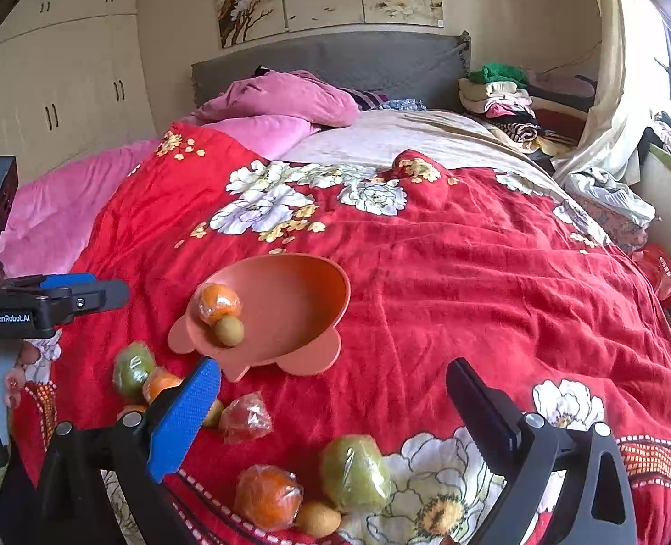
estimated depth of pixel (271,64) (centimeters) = 163.7
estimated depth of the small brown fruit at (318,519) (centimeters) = 11.1
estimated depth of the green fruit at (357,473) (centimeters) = 12.0
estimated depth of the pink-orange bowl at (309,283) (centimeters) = 27.1
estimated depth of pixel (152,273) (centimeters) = 30.9
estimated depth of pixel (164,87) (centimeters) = 189.5
